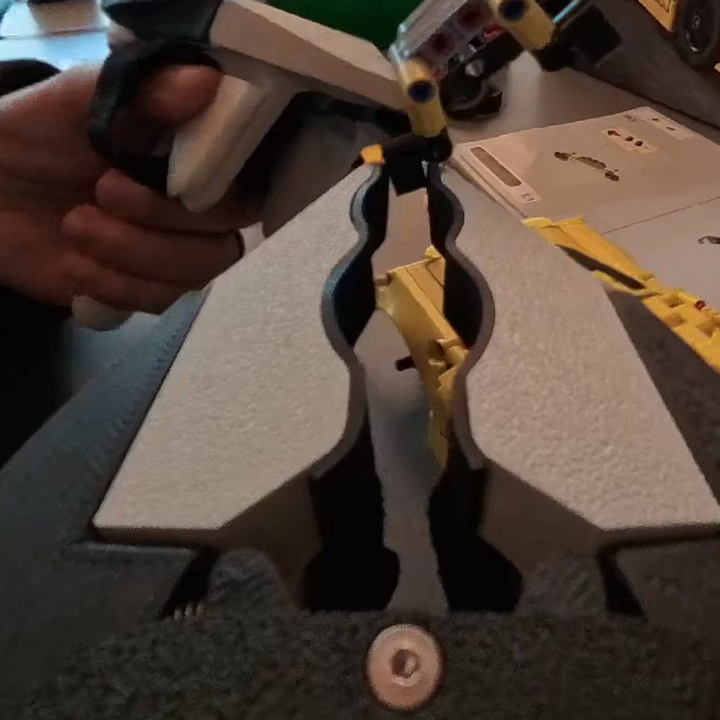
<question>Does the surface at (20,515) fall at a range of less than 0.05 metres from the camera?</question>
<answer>no</answer>
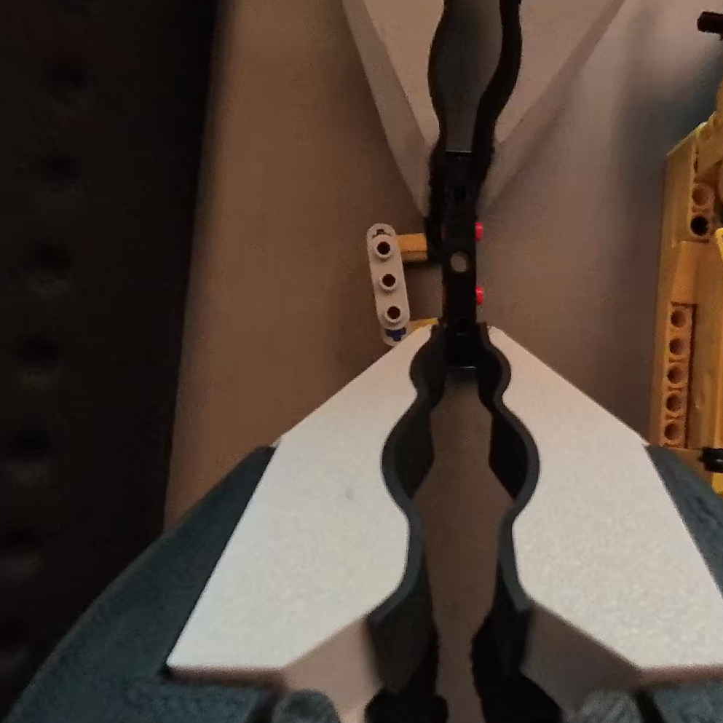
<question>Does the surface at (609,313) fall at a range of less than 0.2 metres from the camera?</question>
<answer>yes</answer>
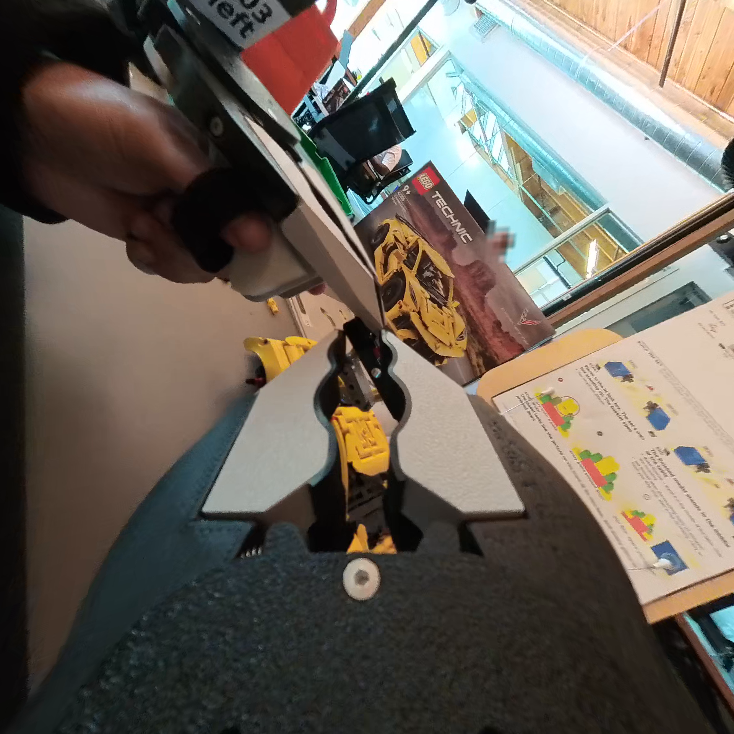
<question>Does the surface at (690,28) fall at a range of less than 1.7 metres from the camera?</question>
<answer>no</answer>
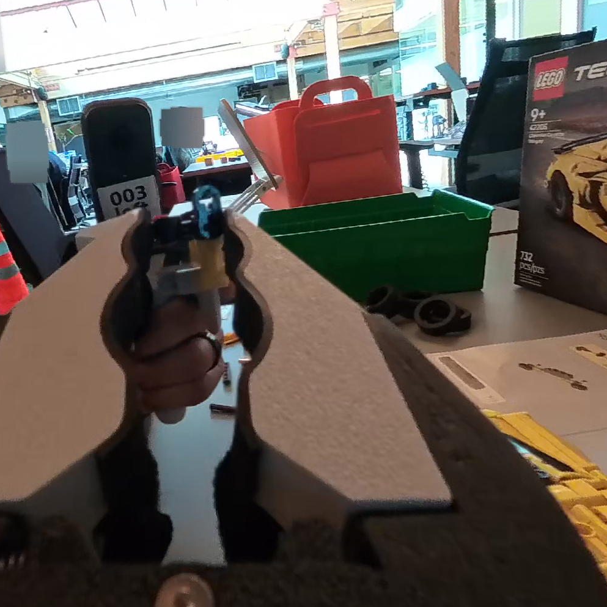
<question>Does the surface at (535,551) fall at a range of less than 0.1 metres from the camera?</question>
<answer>yes</answer>
